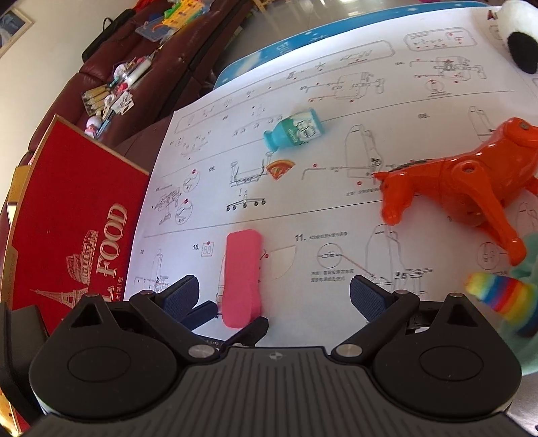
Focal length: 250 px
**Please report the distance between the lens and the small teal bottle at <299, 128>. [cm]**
24.2 cm

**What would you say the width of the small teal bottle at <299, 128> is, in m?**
0.032 m

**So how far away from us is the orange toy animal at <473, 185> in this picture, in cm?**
11.2 cm

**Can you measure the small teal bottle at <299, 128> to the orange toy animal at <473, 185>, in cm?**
17.4 cm

